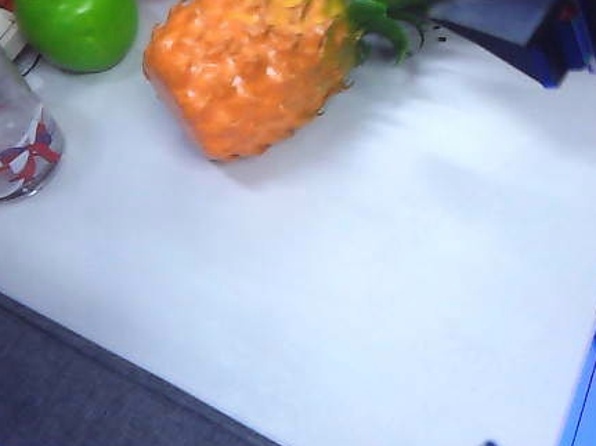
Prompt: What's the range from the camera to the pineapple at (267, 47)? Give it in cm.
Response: 34.4 centimetres

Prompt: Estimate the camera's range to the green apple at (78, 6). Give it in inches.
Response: 16.0 inches

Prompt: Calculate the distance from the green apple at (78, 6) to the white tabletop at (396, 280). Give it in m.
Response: 0.270 metres

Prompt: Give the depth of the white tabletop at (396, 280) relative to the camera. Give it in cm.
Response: 35.6 centimetres

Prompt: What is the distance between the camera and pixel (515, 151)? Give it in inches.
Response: 15.1 inches

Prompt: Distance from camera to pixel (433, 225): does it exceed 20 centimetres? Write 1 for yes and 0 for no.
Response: 1

